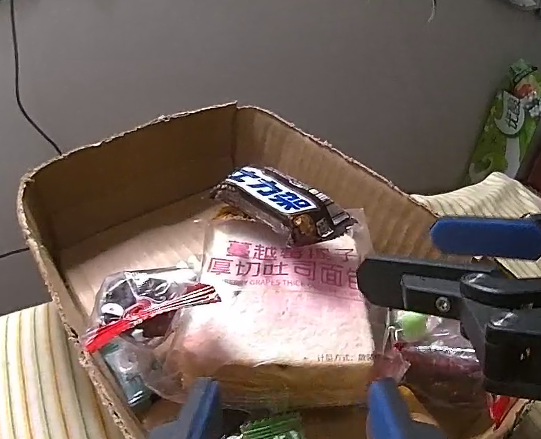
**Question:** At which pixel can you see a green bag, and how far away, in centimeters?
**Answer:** (511, 118), 72.5 cm

